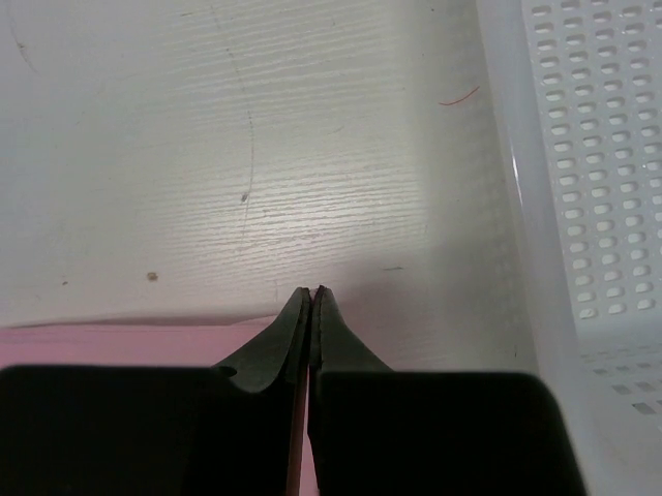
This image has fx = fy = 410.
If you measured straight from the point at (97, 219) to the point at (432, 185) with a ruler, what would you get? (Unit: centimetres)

20.1cm.

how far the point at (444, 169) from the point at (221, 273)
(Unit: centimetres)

14.3cm.

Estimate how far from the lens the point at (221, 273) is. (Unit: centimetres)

24.0cm.

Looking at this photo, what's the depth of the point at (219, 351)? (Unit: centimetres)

24.1cm.

